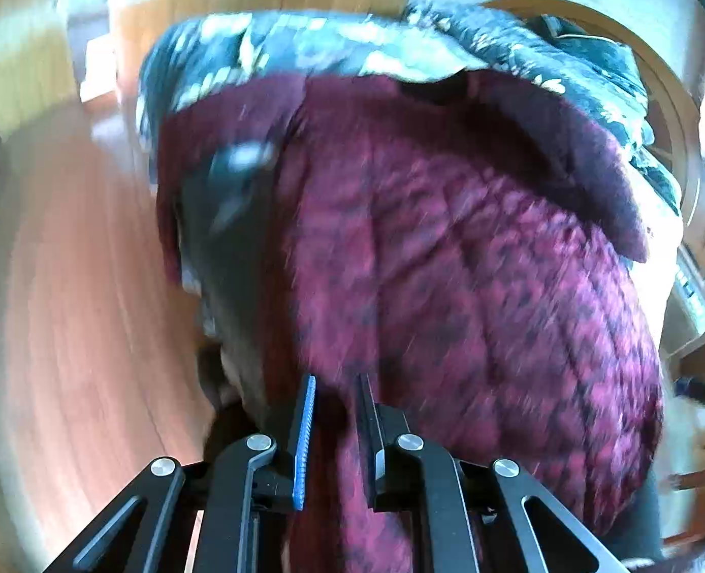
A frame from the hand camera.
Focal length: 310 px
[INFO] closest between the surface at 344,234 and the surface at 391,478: The surface at 391,478.
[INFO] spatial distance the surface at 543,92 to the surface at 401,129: 8.0 in.
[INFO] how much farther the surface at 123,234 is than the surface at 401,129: 20.2 in.
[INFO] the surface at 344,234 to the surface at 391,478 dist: 5.8 in.
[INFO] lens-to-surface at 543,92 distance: 11.0 in.
